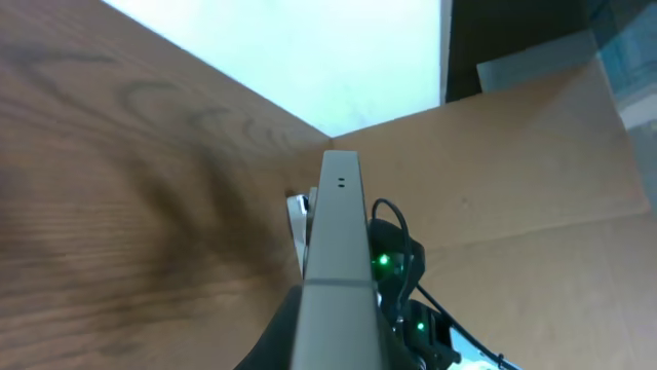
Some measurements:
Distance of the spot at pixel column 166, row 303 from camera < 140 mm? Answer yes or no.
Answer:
No
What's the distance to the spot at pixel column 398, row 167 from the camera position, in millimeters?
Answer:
1050 mm
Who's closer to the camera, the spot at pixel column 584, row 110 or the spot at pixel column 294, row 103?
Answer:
The spot at pixel column 294, row 103
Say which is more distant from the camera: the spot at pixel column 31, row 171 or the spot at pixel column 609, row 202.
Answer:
The spot at pixel column 609, row 202
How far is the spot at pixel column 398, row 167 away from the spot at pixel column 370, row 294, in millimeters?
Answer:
997 mm
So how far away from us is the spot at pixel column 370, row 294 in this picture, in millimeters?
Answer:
77 mm
